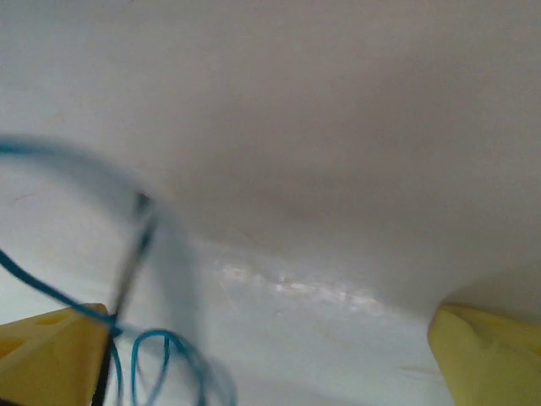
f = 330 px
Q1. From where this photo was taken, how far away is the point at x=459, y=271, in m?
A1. 0.085 m

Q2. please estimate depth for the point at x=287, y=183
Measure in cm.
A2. 9.6 cm

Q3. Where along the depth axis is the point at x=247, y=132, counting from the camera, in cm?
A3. 9.6 cm

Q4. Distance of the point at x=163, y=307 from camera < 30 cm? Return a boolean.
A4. true

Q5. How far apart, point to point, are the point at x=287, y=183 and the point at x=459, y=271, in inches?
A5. 2.0 in

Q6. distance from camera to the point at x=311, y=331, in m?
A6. 0.107 m

